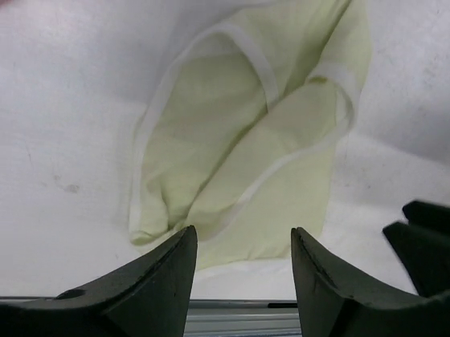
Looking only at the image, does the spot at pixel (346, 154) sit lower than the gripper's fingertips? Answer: Nope
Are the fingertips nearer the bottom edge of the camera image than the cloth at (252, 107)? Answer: Yep
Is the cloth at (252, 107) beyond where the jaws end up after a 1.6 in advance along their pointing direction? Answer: Yep
